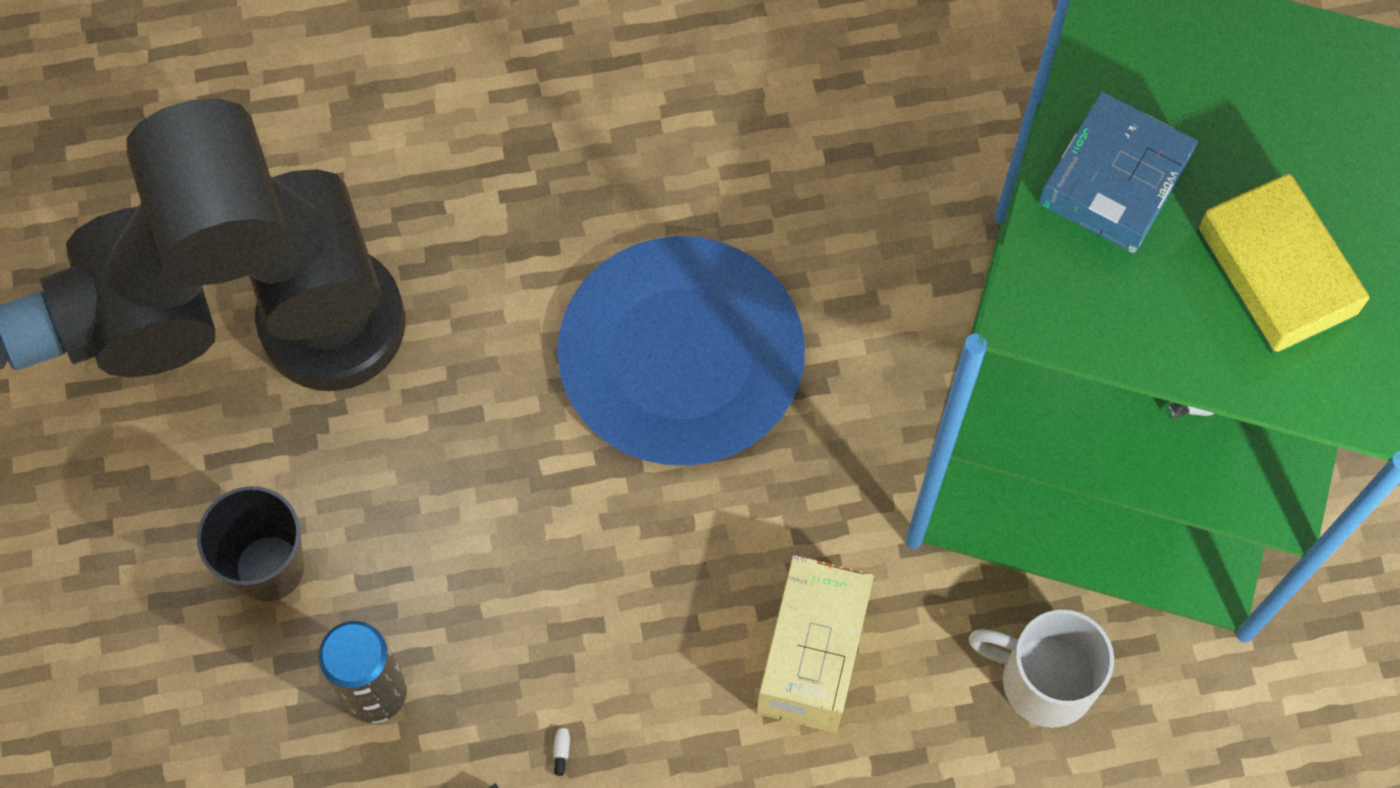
What distance is the surface at <244, 478> from the camera at? Reply in plain English. -> Close to 1.89 m.
quick q: the mug at <1052, 666> farther from cam than the box at <1117, 172>? Return a boolean. -> true
In terms of distance to the camera, which is greater: the can at <362, 671> or the surface at <1229, 217>? Reply in plain English. -> The can at <362, 671> is further away.
Checking: how far is the cup at <253, 542> from my camera right now? Reply in plain English. -> It's 1.87 m away.
Say the depth of the surface at <342, 631>. Reply in plain English. -> Looks like 1.71 m.
